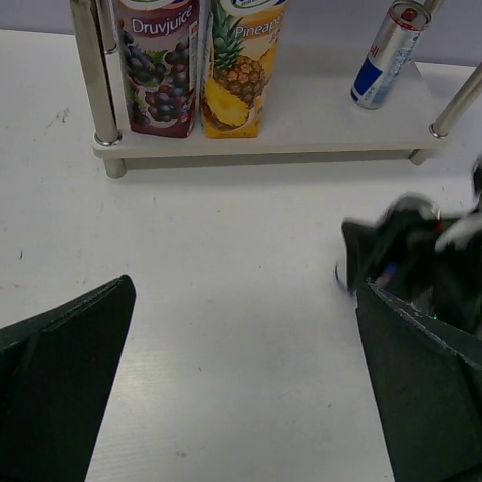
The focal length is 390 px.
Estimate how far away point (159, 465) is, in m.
0.375
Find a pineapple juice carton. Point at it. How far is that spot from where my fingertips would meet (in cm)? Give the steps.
Where the fingertips would meet: pixel (243, 290), depth ≈ 14.9 cm
Pineapple juice carton: pixel (244, 27), depth ≈ 35.5 cm
Forward = object depth − fingertip depth = 35.5 − 14.9 = 20.6 cm
Right of the fingertips ≈ -0.8 cm
Down from the fingertips ≈ -21.4 cm
Straight-line distance = √(forward² + right² + down²) = √(20.6² + (-0.8)² + (-21.4)²) = 29.7 cm
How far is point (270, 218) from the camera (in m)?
0.525
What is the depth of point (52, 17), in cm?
59.2
